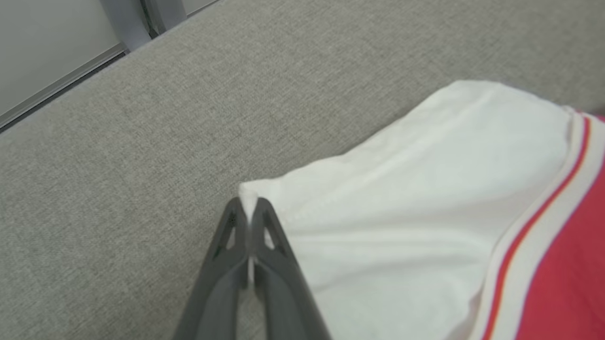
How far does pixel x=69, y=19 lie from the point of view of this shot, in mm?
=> approximately 389 mm
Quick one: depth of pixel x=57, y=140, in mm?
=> approximately 137 mm
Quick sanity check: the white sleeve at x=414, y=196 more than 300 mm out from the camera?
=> no
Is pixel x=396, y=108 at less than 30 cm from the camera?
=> yes
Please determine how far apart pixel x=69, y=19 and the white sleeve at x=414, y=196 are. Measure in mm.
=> approximately 482 mm
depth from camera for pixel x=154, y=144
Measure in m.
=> approximately 0.144 m
